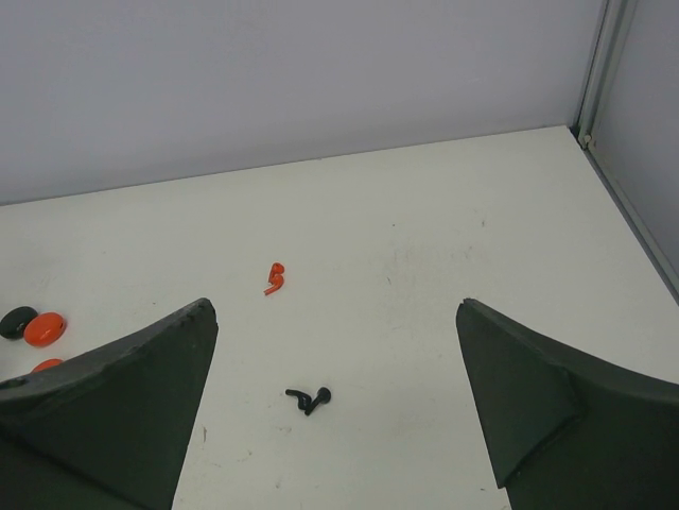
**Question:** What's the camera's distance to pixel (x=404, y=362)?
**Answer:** 43.0 centimetres.

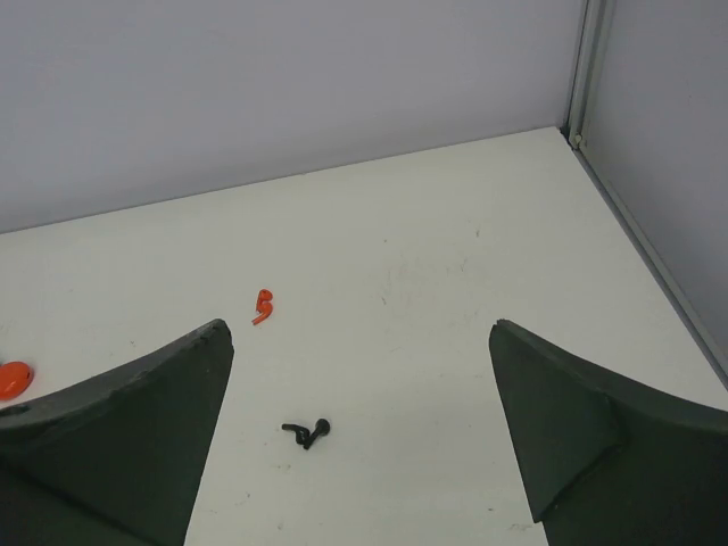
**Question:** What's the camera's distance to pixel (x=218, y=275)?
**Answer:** 59.9 centimetres.

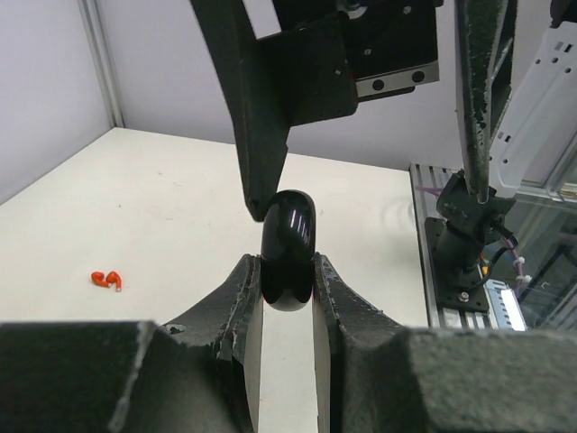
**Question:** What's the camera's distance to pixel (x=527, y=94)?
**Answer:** 40.2 centimetres.

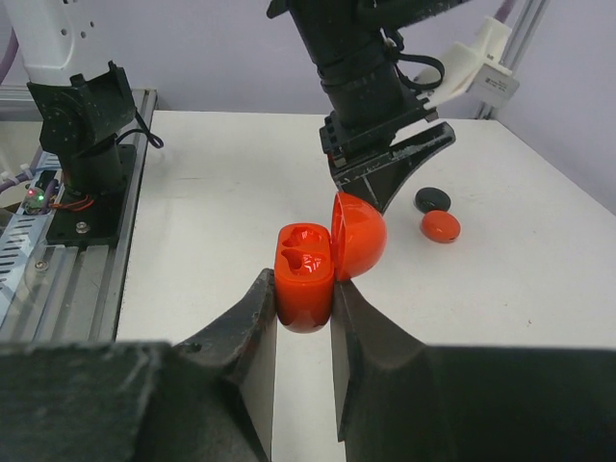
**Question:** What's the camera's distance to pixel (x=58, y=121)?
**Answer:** 36.1 centimetres.

